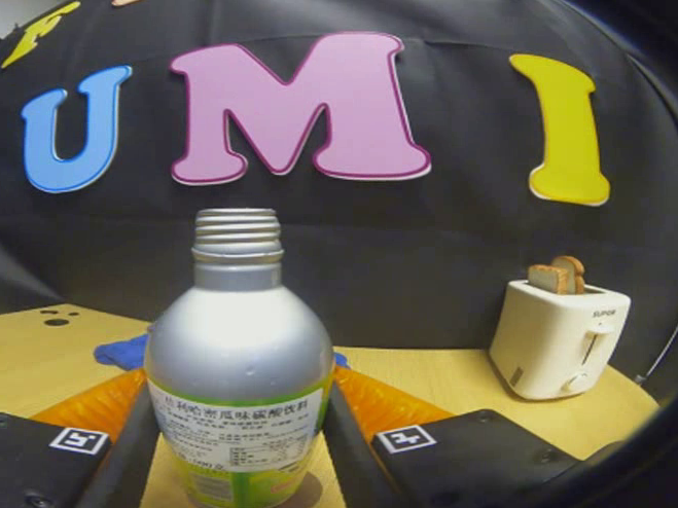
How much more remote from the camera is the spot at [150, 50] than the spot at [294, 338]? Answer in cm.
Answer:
30.0
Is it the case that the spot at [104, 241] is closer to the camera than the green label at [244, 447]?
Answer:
no
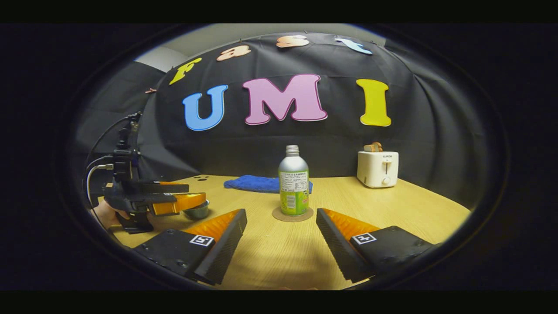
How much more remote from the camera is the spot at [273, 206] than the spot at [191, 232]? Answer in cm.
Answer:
26.9
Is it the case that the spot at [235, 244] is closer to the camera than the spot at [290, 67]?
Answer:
yes
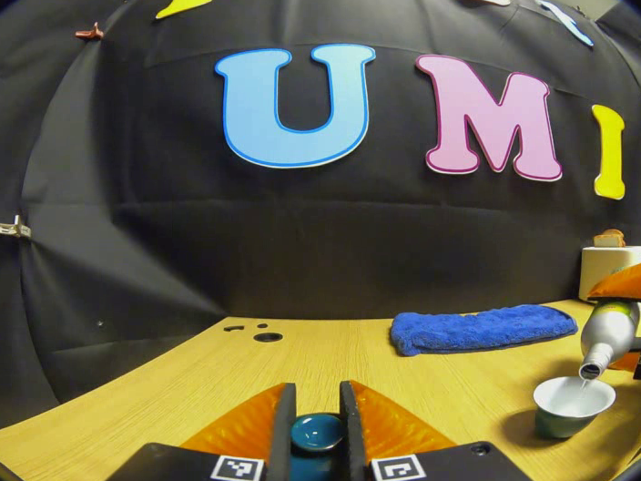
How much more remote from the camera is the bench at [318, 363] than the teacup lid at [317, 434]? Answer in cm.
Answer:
30.3
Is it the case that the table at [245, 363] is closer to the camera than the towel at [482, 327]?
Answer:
yes
